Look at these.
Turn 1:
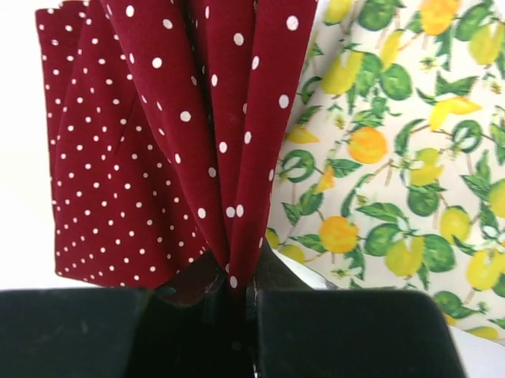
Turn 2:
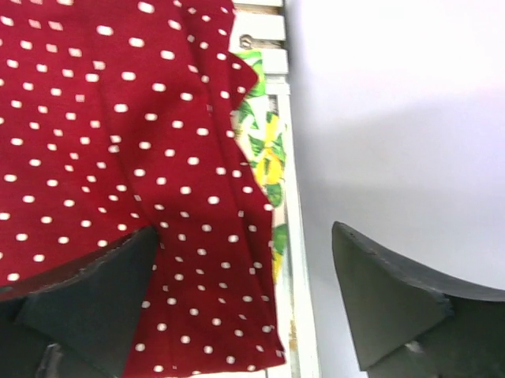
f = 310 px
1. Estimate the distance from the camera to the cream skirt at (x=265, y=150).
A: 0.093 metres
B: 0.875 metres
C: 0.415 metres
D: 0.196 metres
D: 0.196 metres
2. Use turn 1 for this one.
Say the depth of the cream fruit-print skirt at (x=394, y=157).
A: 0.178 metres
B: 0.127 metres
A: 0.178 metres
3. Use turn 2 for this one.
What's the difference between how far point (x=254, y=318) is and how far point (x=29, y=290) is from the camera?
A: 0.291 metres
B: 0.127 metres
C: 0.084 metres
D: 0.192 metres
C: 0.084 metres
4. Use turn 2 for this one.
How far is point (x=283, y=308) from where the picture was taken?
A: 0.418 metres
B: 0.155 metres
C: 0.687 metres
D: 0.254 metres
D: 0.254 metres
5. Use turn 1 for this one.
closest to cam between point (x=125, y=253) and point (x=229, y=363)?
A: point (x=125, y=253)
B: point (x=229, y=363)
B: point (x=229, y=363)
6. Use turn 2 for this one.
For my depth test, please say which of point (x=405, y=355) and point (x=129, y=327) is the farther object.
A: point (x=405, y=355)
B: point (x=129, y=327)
B: point (x=129, y=327)
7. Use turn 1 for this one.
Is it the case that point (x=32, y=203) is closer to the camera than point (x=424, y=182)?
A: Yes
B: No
B: No
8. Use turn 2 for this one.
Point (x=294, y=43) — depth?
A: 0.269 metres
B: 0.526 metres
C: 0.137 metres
A: 0.269 metres
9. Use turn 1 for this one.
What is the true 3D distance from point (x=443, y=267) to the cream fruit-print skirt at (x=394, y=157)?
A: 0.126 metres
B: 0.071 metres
B: 0.071 metres
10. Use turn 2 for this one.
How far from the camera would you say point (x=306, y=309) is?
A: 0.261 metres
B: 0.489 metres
A: 0.261 metres
